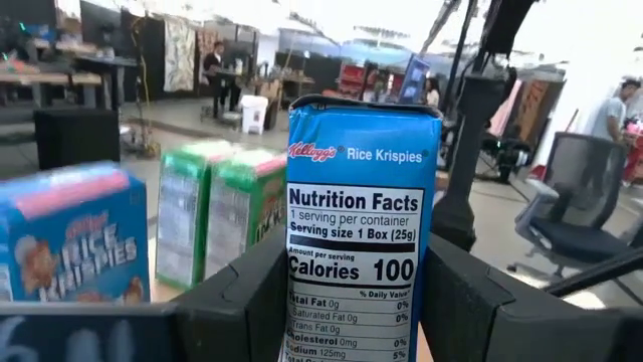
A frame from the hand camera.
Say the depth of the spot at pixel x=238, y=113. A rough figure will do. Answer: Depth: 598 cm.
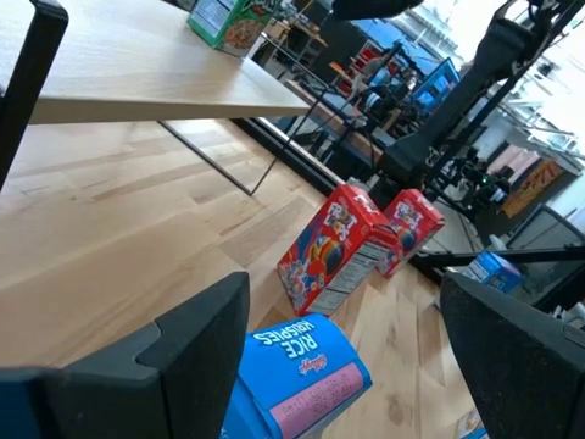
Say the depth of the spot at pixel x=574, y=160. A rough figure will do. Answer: Depth: 392 cm.
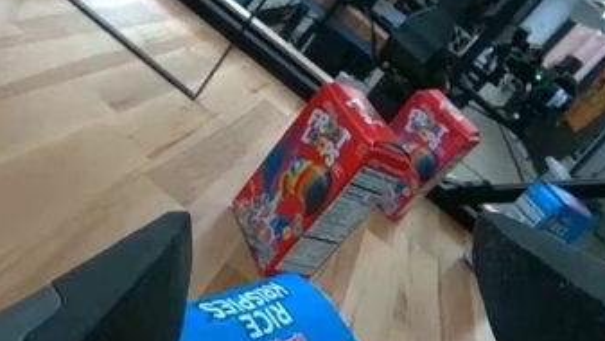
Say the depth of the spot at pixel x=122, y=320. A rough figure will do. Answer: Depth: 7 cm.
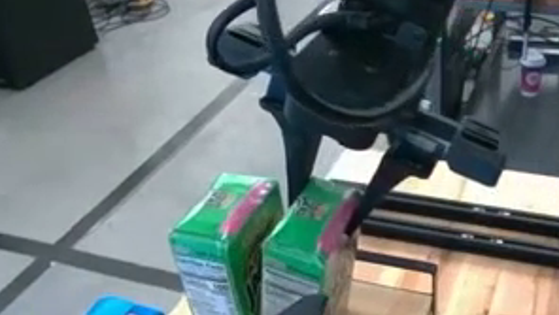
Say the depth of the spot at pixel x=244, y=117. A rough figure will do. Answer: Depth: 292 cm.
